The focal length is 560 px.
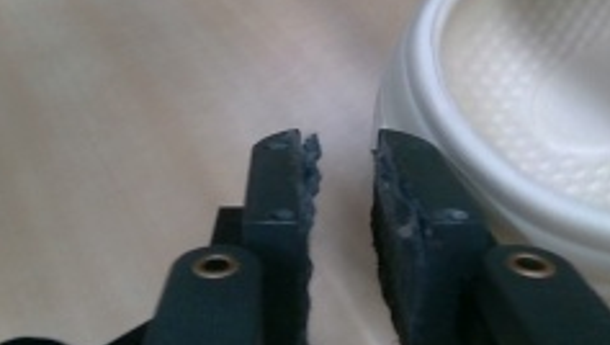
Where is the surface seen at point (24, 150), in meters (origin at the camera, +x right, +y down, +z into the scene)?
(-0.091, -0.007, 0.178)

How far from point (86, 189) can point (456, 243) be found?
12.8cm

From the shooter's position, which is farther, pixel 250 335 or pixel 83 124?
pixel 83 124

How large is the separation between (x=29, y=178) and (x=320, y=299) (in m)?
0.099

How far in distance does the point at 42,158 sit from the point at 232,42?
73 mm

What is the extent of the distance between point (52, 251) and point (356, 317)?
89mm

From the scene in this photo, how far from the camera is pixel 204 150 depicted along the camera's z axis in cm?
17.2

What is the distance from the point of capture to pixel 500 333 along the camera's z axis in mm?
67

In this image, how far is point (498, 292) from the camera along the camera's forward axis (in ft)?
0.228

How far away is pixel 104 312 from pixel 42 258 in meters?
0.027

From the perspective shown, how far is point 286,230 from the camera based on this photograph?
0.073 metres

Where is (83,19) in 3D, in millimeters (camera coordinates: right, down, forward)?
(-82, -57, 204)

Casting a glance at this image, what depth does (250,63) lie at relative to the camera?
7.34 inches

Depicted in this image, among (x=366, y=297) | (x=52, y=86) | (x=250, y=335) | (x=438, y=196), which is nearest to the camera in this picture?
(x=250, y=335)

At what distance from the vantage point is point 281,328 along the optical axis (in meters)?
0.075

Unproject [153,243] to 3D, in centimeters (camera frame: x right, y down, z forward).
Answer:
(-4.3, 2.0, 15.9)

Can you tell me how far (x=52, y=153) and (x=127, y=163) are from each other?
0.086ft

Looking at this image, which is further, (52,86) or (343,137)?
(52,86)

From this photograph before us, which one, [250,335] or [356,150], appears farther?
[356,150]

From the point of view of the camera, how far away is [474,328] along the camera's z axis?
0.077 metres

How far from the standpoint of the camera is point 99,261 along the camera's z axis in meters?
0.158

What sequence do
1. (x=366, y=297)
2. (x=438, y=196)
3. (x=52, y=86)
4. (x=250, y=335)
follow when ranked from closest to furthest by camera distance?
1. (x=250, y=335)
2. (x=438, y=196)
3. (x=366, y=297)
4. (x=52, y=86)

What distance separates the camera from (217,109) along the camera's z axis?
179 mm
